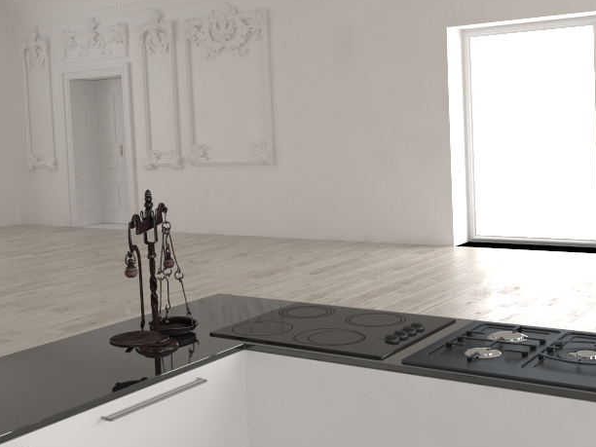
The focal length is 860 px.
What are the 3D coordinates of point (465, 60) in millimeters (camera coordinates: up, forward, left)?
(1982, 10441, -2032)

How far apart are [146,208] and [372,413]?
89 centimetres

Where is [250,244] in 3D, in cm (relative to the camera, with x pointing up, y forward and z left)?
(-27, 1117, 61)

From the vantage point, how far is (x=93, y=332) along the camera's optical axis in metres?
2.87

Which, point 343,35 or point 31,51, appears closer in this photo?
point 343,35

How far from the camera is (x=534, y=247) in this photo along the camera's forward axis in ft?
32.9

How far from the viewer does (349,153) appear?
1101 cm

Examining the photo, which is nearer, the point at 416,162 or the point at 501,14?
the point at 501,14

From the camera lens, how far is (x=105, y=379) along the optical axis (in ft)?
7.65

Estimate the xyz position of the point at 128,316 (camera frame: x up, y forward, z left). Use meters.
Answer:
(-0.78, 7.19, 1.42)

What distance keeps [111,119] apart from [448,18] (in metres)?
6.41

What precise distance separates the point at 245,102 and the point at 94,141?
367cm

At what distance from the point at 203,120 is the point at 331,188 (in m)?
2.35

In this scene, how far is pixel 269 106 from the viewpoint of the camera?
1157 centimetres

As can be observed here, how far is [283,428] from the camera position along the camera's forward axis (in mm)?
2612

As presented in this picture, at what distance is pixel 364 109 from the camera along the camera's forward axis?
10.8 meters

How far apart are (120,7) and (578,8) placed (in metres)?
6.93

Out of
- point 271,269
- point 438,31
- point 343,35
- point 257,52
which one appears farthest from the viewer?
point 257,52

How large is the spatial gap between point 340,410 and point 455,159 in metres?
8.14

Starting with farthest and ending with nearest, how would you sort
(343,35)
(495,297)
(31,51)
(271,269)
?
1. (31,51)
2. (343,35)
3. (271,269)
4. (495,297)

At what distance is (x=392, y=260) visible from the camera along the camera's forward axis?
951cm

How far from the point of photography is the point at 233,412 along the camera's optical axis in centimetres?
263

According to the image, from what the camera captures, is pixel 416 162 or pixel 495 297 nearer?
pixel 495 297
